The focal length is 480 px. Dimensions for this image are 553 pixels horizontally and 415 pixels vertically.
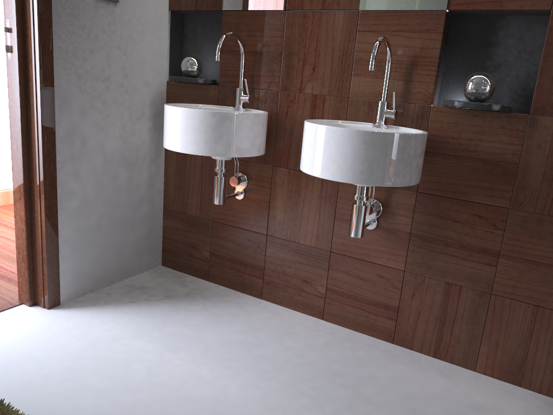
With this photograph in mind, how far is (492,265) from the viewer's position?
1.70m

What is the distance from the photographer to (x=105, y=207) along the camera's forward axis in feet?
7.01

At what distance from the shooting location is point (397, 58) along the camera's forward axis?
174 centimetres

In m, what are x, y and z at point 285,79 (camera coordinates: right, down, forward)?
(0.04, -0.53, 1.99)

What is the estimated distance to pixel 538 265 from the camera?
163 centimetres

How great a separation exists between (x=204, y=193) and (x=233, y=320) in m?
0.64

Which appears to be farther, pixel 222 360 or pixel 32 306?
pixel 32 306

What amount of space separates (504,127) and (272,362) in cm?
115

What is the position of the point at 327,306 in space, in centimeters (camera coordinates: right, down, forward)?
(22, 43, 207)

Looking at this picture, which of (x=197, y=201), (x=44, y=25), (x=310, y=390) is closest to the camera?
(x=310, y=390)

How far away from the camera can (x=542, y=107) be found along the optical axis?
154 centimetres

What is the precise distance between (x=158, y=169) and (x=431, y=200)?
1322 millimetres

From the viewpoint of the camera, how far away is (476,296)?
1.75 m

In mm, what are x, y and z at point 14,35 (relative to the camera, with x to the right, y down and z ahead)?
(-950, -623, 1735)

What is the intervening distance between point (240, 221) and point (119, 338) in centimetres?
73

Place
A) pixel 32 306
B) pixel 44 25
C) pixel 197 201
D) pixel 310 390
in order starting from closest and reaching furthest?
1. pixel 310 390
2. pixel 44 25
3. pixel 32 306
4. pixel 197 201

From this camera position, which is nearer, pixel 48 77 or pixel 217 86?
pixel 48 77

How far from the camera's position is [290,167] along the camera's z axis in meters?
2.05

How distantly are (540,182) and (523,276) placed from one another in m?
0.33

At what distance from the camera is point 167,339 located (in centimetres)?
184

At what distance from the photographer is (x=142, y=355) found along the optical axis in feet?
5.64

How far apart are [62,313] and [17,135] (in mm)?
730

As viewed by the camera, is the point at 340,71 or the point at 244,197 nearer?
the point at 340,71
